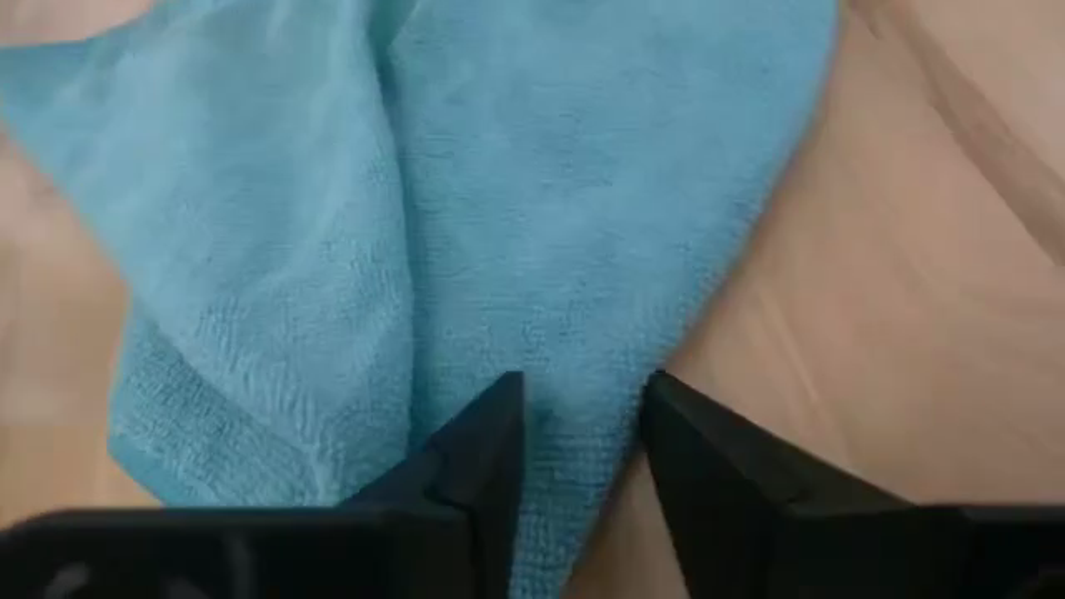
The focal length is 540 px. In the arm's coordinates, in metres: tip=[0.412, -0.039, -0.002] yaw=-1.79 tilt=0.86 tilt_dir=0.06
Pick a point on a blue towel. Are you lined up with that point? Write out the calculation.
Blue towel: at (549, 198)
Spot straight below the gripper: (586, 398)
Gap right in the picture ≈ -0.006 m
Gap up in the picture ≈ 0.049 m
Picture right, in the arm's axes = (cos(yaw), sin(yaw)) = (cos(-1.79), sin(-1.79)) = (-0.217, -0.976)
Picture up, in the arm's axes = (-sin(yaw), cos(yaw)) = (0.976, -0.217)
Move = gap right * picture right + gap up * picture up = -0.006 * (-0.217, -0.976) + 0.049 * (0.976, -0.217) = (0.049, -0.005) m
Goal = tip + move = (0.412, -0.039) + (0.049, -0.005) = (0.461, -0.044) m
Distance to move = sqrt(0.049^2 + (-0.005)^2) = 0.049 m
Lined up (within 0.02 m)? 0.049 >= 0.02, so no
